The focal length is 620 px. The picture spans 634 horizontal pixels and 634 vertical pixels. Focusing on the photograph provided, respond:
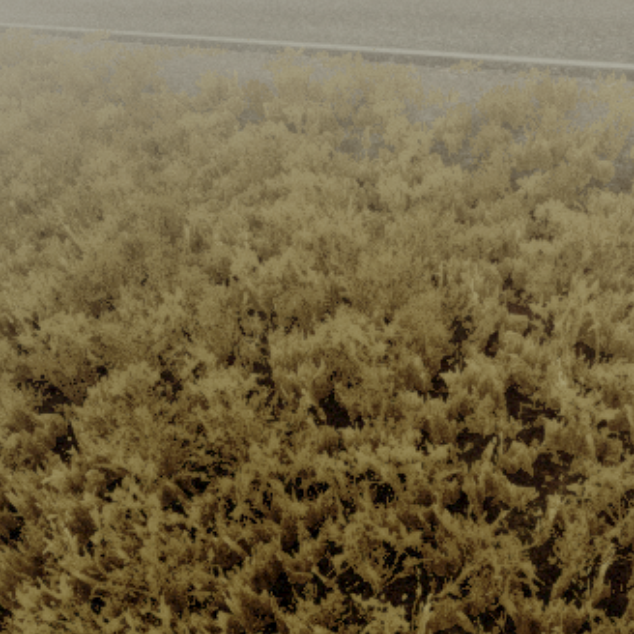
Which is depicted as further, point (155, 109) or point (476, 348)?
point (155, 109)

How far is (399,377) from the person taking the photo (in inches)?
187

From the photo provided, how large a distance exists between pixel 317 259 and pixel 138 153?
434cm

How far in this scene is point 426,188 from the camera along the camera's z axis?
7.09 metres

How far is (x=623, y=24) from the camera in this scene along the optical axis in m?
11.1

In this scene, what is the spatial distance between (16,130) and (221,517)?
9.77 m

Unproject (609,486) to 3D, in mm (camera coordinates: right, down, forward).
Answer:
(1864, 1074, 3619)

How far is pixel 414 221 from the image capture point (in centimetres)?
631

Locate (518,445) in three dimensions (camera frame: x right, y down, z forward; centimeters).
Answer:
(144, 92, 417)

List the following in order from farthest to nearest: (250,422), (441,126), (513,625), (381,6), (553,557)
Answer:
(381,6), (441,126), (250,422), (553,557), (513,625)

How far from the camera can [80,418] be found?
17.2 feet

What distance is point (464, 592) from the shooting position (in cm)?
355

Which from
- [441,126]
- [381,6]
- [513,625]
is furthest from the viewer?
[381,6]

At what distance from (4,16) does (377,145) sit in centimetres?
1727

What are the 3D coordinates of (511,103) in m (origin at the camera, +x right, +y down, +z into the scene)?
(2.72, -2.87, 8.76)

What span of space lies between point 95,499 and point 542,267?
4.28 meters

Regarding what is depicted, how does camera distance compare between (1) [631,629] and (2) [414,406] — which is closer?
(1) [631,629]

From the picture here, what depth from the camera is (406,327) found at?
523cm

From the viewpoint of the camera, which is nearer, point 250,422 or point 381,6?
point 250,422

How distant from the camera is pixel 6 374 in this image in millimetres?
5806

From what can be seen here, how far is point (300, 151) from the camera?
8085 millimetres

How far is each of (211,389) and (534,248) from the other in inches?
129

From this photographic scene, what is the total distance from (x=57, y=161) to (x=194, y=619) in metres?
8.28
